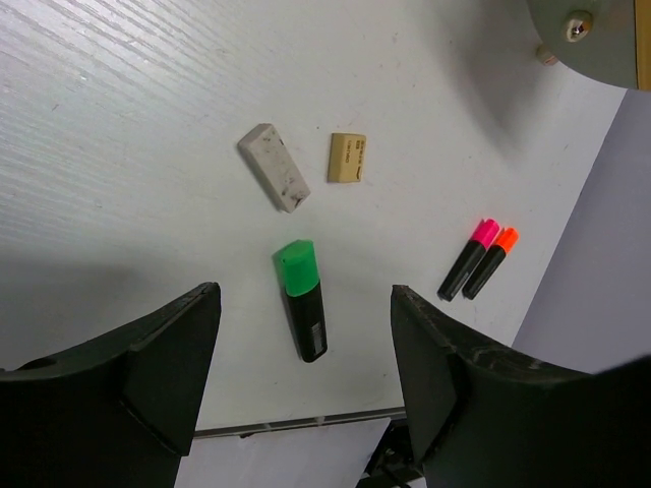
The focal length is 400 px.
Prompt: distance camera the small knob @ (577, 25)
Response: 12.7 inches

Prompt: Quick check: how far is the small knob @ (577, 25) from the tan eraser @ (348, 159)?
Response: 9.2 inches

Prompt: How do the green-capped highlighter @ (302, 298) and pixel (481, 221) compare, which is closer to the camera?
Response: the green-capped highlighter @ (302, 298)

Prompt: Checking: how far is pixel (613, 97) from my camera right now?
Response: 25.4 inches

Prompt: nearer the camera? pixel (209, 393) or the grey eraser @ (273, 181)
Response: the grey eraser @ (273, 181)

